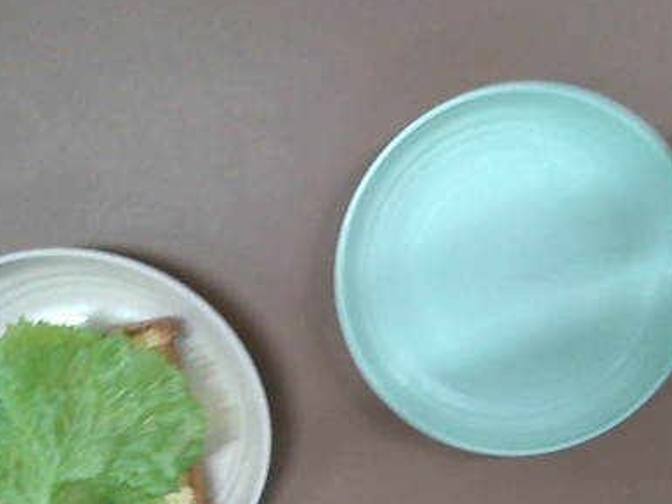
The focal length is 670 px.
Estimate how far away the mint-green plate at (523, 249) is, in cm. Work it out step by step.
Physical size ≈ 20.0 cm
Edges: (520, 82), (520, 454)
Apparent size = 454 - 82 = 372 px
Depth = focal length * physical size / apparent size = 670 * 20.0 / 372 = 36.0 cm
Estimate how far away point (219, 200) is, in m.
0.362
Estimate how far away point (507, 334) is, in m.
0.386
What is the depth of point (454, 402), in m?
0.385
